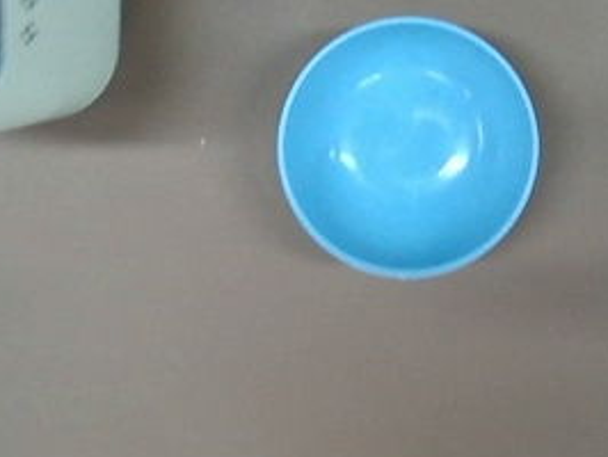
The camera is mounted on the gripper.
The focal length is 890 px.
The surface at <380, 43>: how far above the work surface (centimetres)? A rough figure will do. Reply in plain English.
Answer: It's 3 cm up.
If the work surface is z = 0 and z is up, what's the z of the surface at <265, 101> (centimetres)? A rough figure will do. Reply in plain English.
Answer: It's 0 cm up.
